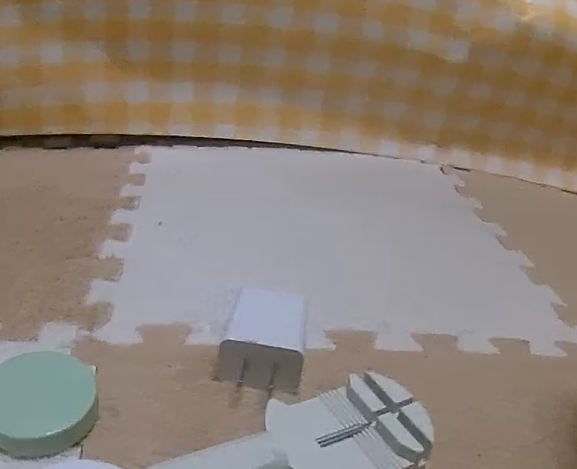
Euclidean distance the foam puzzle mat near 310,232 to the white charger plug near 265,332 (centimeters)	16
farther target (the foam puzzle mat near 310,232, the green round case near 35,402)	foam puzzle mat
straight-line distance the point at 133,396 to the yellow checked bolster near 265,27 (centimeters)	35
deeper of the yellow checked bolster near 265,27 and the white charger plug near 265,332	yellow checked bolster
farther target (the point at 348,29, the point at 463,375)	point at 348,29
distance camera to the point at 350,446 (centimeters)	20
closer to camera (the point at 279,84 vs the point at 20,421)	point at 20,421
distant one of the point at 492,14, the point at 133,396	point at 492,14
